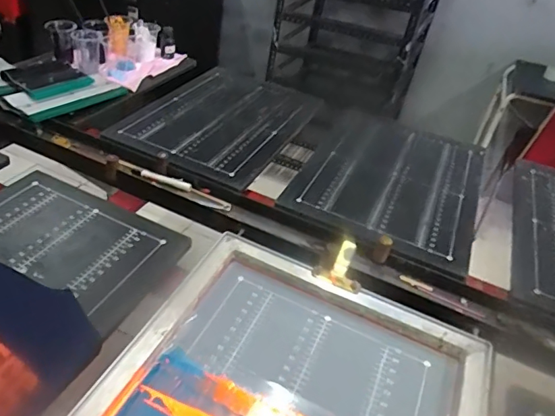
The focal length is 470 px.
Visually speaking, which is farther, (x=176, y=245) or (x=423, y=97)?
(x=423, y=97)

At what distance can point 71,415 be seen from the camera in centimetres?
57.3

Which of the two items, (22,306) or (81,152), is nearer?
(22,306)

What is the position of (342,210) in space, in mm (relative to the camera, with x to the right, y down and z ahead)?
(135, 4, 1019)

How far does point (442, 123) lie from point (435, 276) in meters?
1.665

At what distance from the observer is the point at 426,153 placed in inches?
49.86

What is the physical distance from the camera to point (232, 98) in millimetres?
1355

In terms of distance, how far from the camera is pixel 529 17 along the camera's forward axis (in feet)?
6.709

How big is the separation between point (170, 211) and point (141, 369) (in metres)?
0.371

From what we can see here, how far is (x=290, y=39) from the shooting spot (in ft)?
6.986

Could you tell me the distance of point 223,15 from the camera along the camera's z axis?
2.597 meters

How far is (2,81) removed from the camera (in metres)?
1.060

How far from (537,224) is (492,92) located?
140.0cm

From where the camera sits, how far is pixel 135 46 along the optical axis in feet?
4.653

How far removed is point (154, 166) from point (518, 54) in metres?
1.856

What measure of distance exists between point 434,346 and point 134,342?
0.454 metres

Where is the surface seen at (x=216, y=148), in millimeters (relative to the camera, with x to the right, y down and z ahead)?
(-151, -145, 1139)

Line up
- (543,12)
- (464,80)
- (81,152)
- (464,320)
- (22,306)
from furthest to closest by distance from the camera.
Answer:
(464,80), (543,12), (81,152), (464,320), (22,306)

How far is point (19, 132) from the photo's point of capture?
1.028 meters

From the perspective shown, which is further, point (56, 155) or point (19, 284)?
point (56, 155)

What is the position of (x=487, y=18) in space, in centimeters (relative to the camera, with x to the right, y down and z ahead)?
(89.6, -81.9, 208.7)

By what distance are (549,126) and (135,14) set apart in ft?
5.552

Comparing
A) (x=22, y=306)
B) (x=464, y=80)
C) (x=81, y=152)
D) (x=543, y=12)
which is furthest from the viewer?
(x=464, y=80)
